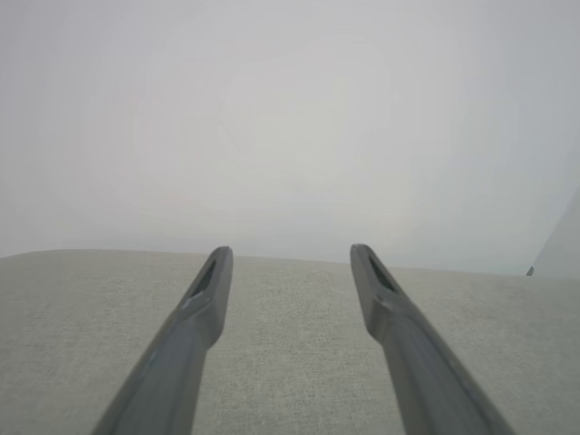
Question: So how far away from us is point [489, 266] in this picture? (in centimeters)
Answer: It's roughly 68.4 centimeters from the lens.

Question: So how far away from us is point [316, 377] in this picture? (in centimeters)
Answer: It's roughly 23.4 centimeters from the lens.

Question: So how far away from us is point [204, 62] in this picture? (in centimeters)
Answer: It's roughly 41.0 centimeters from the lens.

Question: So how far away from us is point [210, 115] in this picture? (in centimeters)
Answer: It's roughly 44.9 centimeters from the lens.

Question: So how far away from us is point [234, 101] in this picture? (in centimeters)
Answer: It's roughly 44.2 centimeters from the lens.

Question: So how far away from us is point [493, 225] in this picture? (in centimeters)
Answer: It's roughly 63.2 centimeters from the lens.

